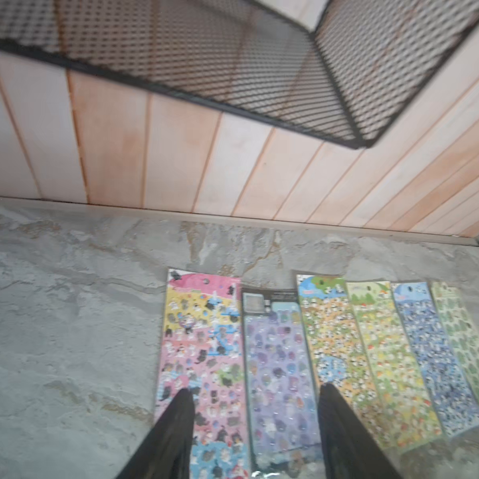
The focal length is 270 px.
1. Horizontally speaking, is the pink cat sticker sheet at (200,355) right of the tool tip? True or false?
false
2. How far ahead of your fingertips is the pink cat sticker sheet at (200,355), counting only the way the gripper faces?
approx. 15.5 centimeters
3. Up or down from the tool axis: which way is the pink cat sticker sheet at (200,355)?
down
